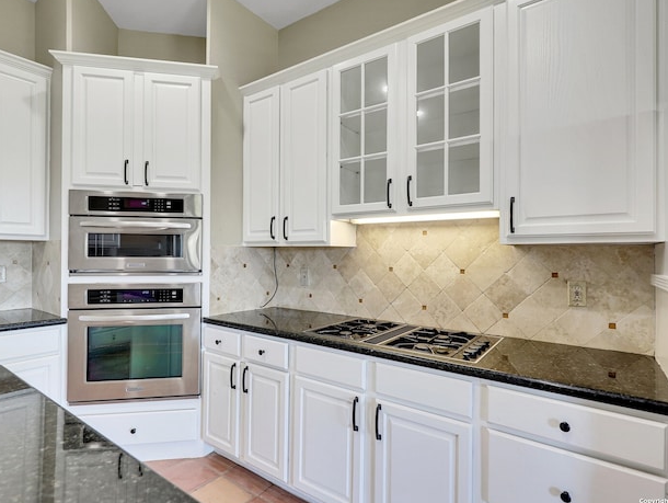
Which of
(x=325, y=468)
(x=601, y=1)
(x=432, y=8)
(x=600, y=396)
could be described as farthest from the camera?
(x=432, y=8)

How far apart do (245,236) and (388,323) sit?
45.2 inches

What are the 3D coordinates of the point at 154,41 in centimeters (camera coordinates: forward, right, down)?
(309, -143, -168)

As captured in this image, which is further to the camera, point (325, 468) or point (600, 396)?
point (325, 468)

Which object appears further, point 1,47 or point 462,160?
point 1,47

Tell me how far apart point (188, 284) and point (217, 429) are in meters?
0.93

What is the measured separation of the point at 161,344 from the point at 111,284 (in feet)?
1.59

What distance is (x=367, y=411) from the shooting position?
1.77 m

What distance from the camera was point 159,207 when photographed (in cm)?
247

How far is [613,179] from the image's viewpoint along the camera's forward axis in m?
1.42

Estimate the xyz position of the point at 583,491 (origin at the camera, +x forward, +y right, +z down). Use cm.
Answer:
(125, 82, 79)

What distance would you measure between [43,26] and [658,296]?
12.9 ft

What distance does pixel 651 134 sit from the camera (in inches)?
53.2

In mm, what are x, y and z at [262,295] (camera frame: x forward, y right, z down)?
(2879, -533, 326)

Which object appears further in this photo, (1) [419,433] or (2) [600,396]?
(1) [419,433]

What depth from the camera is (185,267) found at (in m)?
2.51

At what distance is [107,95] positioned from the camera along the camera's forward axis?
7.85ft

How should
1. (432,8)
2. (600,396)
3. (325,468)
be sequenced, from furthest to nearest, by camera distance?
(432,8), (325,468), (600,396)

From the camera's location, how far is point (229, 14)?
2.73 meters

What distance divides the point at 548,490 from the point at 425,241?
4.24ft

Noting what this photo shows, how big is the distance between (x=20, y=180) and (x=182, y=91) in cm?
116

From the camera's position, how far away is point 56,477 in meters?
0.65

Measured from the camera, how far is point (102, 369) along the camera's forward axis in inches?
94.8
